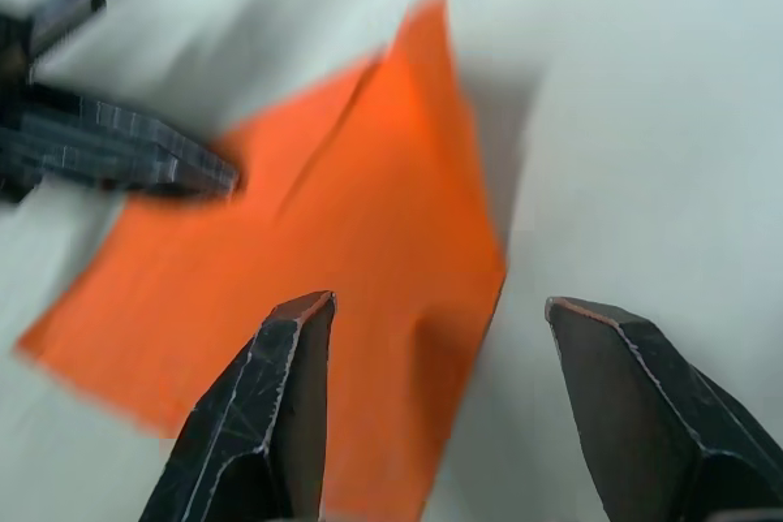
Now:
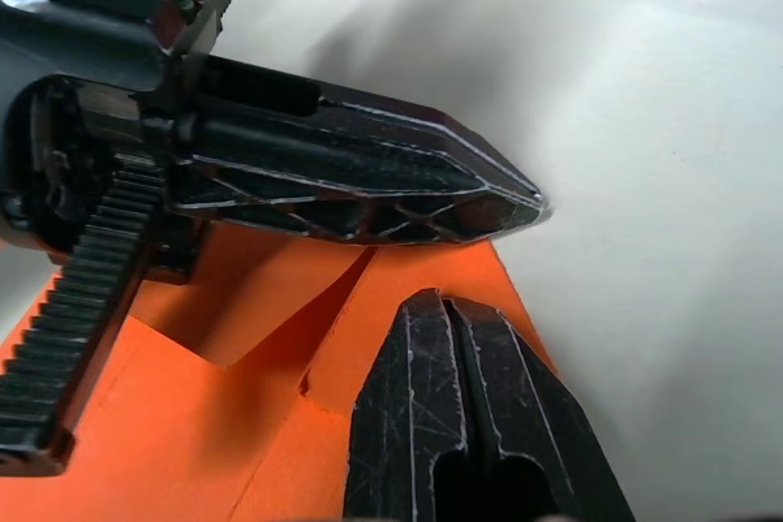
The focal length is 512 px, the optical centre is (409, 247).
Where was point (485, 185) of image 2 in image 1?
moved
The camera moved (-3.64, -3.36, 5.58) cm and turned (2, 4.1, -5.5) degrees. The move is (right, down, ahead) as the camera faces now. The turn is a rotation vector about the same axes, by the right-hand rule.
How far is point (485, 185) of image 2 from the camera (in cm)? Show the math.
Match in image 1: it moved, so can't triangulate
Depth ≈ 9.8 cm
